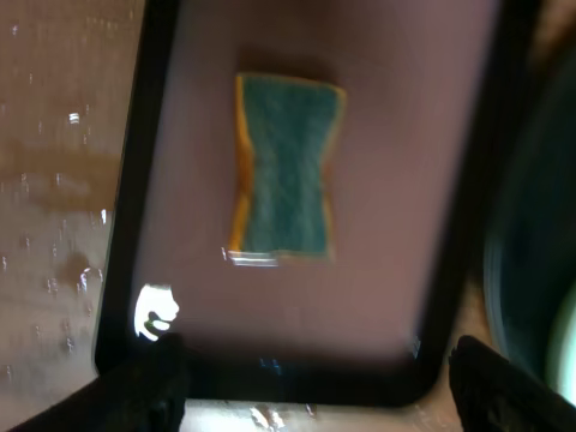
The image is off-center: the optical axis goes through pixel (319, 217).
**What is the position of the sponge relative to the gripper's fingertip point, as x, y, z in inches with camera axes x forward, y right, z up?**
(3.9, -0.6, 2.3)

